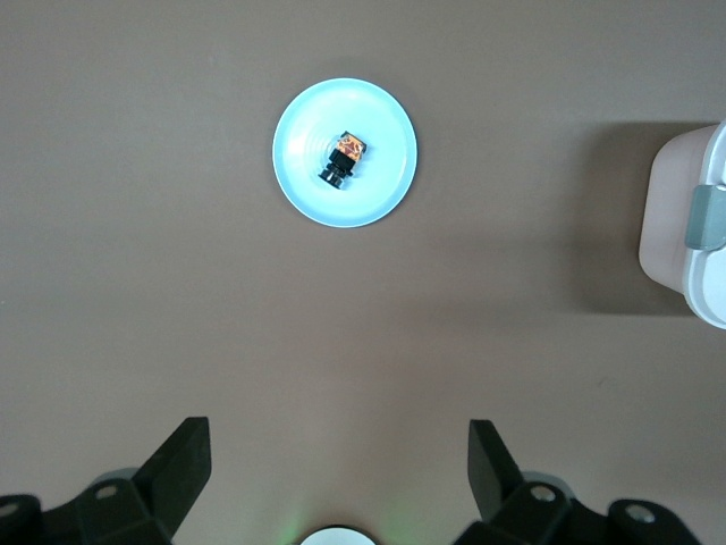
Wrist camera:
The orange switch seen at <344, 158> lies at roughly 55.6 centimetres from the camera.
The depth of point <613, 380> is 63.9 centimetres.
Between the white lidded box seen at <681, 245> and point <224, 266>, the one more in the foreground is the white lidded box seen at <681, 245>.
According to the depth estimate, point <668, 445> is 65.7 centimetres from the camera.
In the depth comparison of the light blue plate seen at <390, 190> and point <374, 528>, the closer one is the light blue plate seen at <390, 190>.
